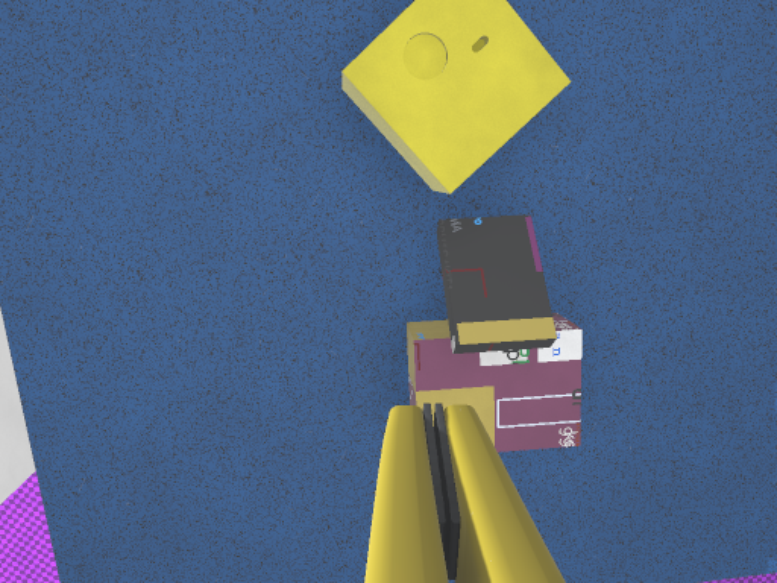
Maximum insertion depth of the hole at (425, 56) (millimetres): 4
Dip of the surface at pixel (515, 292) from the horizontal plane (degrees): 37
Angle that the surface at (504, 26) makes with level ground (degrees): 0
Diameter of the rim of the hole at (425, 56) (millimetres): 24
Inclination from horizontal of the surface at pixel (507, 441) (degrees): 0
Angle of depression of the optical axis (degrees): 78
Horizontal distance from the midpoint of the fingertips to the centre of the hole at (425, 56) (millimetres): 112
